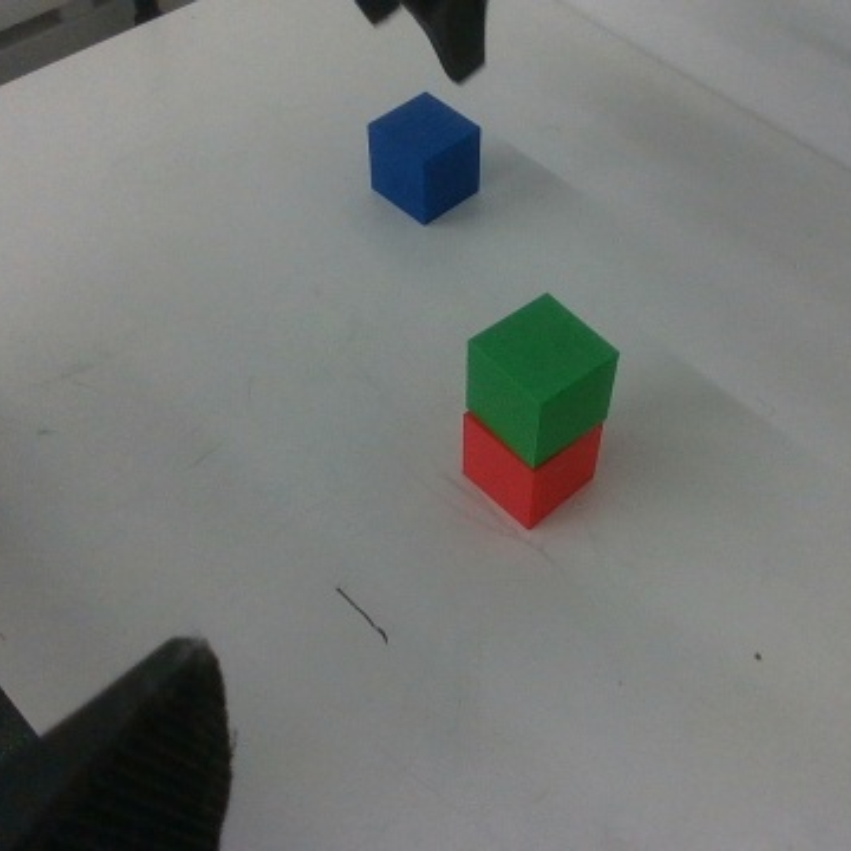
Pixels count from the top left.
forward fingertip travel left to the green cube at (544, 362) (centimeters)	36
